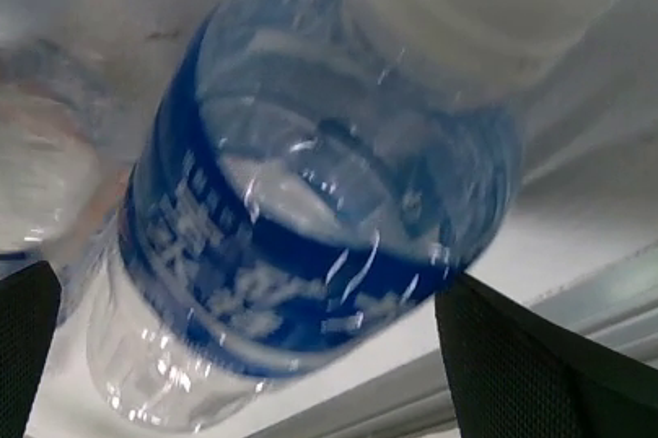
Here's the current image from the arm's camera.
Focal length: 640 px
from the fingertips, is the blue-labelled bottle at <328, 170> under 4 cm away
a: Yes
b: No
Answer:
b
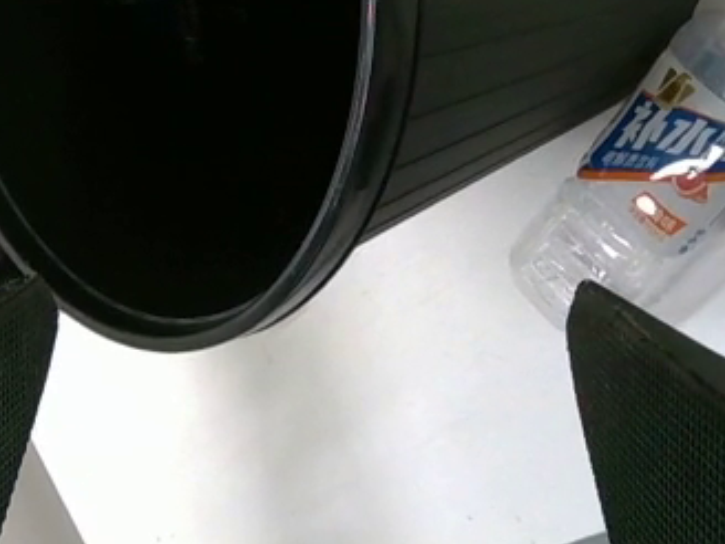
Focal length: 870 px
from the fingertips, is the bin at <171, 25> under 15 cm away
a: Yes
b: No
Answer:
b
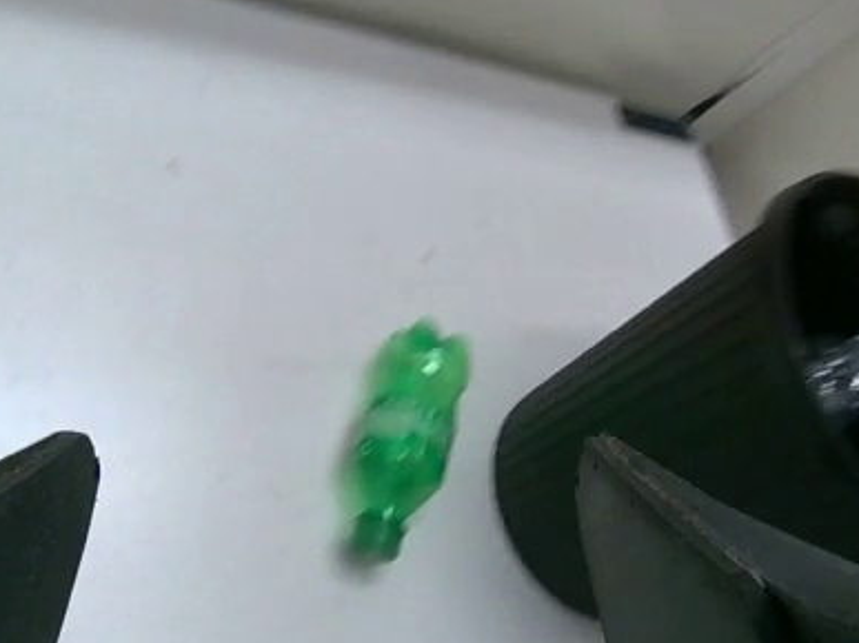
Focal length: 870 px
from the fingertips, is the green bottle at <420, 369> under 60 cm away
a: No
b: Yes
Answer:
b
